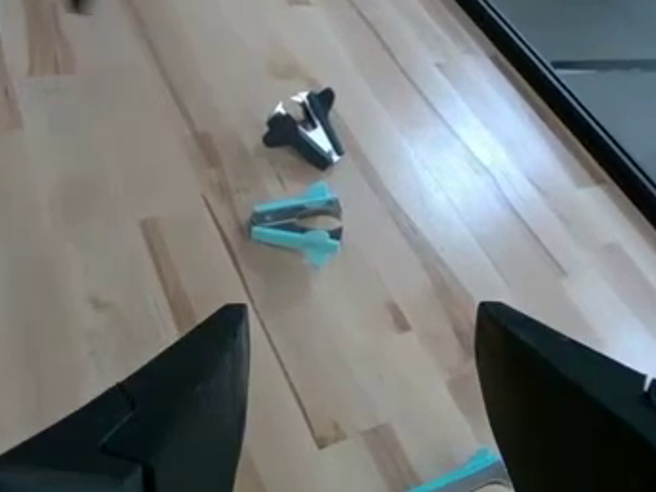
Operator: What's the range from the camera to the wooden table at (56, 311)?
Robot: around 30.7 cm
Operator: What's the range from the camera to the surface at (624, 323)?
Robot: around 43.7 cm
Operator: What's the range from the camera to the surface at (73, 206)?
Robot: around 34.6 cm
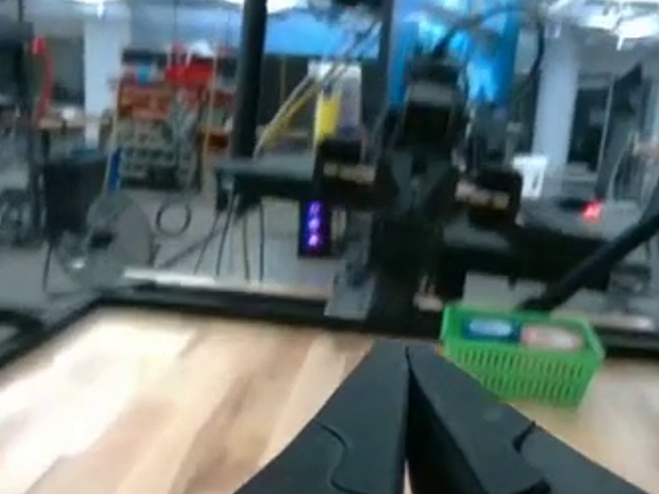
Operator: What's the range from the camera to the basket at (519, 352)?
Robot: around 55.5 cm
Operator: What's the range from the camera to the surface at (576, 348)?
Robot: around 59.3 cm
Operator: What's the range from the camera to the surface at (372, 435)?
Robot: around 7.1 cm
